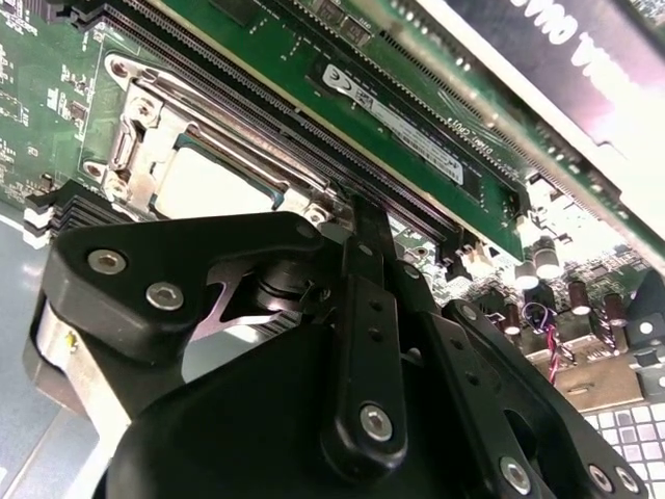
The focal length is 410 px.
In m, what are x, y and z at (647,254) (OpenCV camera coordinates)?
(0.042, 0.001, 0.054)

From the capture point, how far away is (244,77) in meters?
0.12

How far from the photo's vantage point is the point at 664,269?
0.06 metres

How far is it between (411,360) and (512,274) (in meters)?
0.09

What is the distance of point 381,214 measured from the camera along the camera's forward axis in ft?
0.47

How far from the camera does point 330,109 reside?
0.10m

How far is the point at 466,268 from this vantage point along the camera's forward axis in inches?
5.67

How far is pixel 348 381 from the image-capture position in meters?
0.07

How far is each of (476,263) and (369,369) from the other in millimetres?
83

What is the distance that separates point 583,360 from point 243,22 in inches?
7.06

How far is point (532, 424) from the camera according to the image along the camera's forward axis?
89 mm

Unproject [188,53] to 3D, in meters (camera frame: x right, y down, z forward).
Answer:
(-0.042, -0.057, 0.121)

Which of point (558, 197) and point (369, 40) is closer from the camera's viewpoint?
point (369, 40)

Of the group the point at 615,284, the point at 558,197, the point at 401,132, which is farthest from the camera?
the point at 615,284

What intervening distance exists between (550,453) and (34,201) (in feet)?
0.65

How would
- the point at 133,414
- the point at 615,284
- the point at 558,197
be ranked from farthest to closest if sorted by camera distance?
1. the point at 615,284
2. the point at 558,197
3. the point at 133,414

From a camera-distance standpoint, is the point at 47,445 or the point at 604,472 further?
the point at 47,445

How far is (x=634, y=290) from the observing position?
15.8 cm

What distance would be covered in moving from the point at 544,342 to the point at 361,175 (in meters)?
0.11

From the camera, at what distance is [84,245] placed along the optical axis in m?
0.08

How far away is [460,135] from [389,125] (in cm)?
3.1

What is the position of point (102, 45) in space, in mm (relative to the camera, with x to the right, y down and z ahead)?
(-72, -63, 128)

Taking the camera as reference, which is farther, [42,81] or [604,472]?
[42,81]
